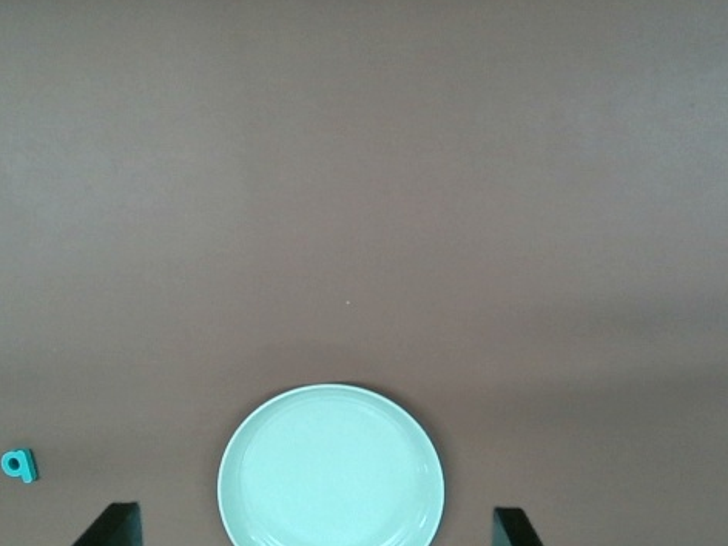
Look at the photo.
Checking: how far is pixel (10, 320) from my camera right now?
0.527 m
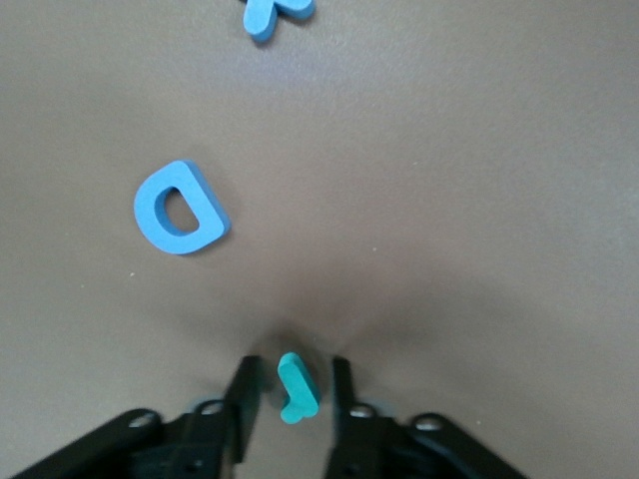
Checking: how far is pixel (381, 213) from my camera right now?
0.143 m
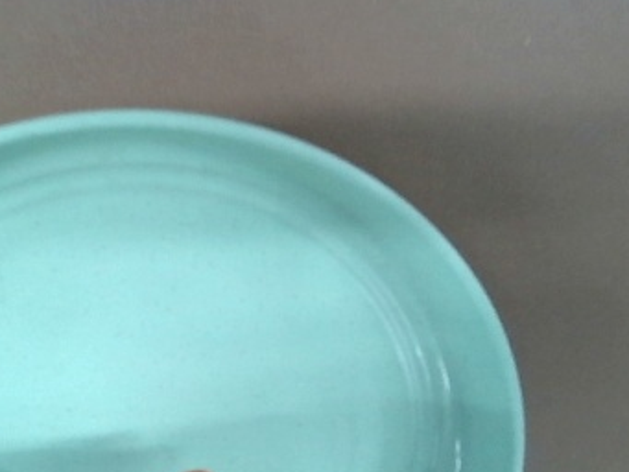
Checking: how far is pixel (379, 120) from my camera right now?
0.180 m
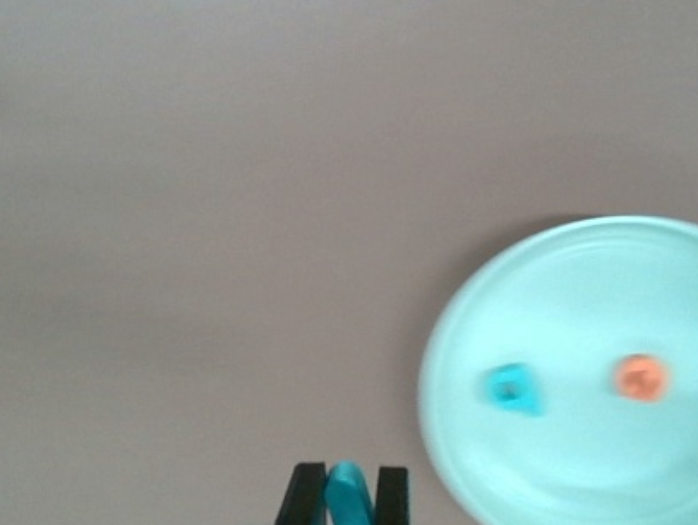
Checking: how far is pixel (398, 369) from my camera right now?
0.380 m
